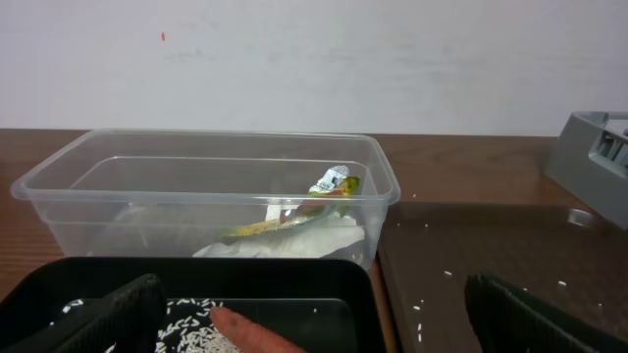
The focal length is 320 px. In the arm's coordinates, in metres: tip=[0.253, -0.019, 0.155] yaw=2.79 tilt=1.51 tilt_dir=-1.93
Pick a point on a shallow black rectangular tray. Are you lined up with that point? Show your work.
Shallow black rectangular tray: pixel (273, 289)
Spot straight below the gripper: below the picture
Error right in the picture: about -0.027 m
Error up in the picture: about 0.129 m
Picture right, in the arm's axes = (cos(yaw), sin(yaw)) = (cos(2.79), sin(2.79)) = (-0.939, 0.344)
Picture up, in the arm's axes = (-sin(yaw), cos(yaw)) = (-0.344, -0.939)
Move = error right * picture right + error up * picture up = -0.027 * (-0.939, 0.344) + 0.129 * (-0.344, -0.939) = (-0.019, -0.130) m
Goal = tip + move = (0.253, -0.019) + (-0.019, -0.130) = (0.234, -0.149) m
Length of the move = sqrt((-0.019)^2 + (-0.130)^2) = 0.131 m
Lined up (within 0.02 m)? 0.131 >= 0.02, so no
